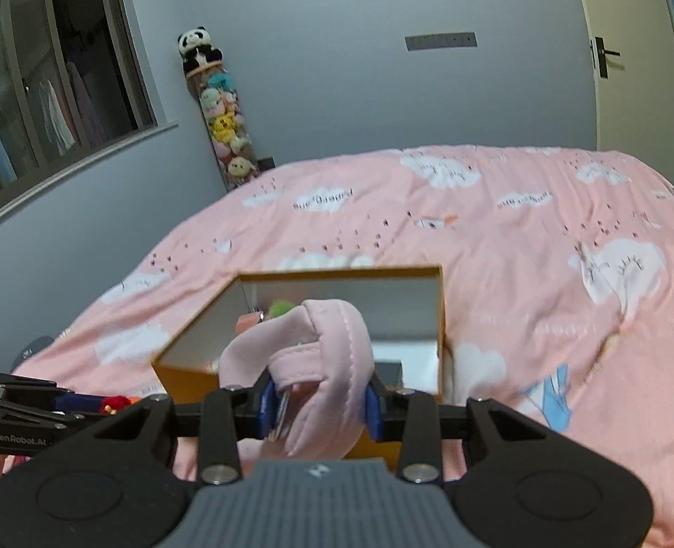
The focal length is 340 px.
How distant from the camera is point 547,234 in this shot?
1.832ft

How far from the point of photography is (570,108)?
1572mm

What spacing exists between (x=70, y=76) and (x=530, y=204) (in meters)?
2.528

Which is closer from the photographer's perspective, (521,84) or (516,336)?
(516,336)

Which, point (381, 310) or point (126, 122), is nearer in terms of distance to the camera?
point (381, 310)

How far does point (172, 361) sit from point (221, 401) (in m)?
0.318

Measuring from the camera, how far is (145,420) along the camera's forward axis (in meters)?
0.075

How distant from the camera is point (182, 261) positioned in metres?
0.794

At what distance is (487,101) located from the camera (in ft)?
5.791

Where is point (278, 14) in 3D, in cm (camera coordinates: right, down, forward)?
(-35.7, -171.8, 177.0)

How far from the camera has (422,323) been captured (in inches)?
17.87

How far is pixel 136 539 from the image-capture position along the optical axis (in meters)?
0.033

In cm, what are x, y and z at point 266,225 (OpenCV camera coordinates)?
(-17.8, -12.5, 86.0)

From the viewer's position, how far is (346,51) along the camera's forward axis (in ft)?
6.036

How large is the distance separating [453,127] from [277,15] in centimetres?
135.7

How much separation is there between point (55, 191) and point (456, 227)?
1.617 metres

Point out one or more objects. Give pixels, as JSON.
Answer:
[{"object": "door", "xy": [629, 67]}]

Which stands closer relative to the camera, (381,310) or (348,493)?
(348,493)
